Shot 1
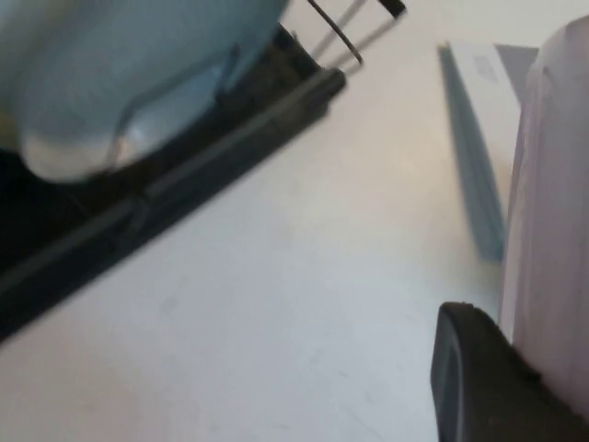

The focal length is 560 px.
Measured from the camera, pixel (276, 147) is 415 mm away.
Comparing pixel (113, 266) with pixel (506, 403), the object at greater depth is pixel (113, 266).
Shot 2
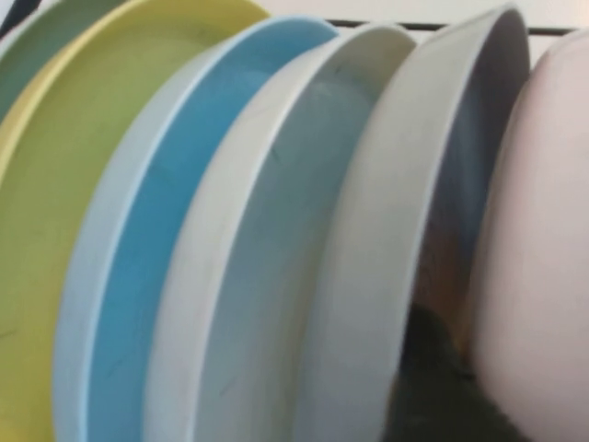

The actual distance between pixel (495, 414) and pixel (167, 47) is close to 142 mm.
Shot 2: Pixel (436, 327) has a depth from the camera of 101 mm.
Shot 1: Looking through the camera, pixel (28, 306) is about 313 mm away.
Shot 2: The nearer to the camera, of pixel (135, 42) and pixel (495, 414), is pixel (495, 414).
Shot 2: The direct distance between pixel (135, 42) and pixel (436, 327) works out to 118 mm.
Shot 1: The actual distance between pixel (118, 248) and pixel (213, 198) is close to 76 mm.
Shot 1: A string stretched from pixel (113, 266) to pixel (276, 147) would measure 148 mm.
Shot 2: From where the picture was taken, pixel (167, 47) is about 171 mm away.
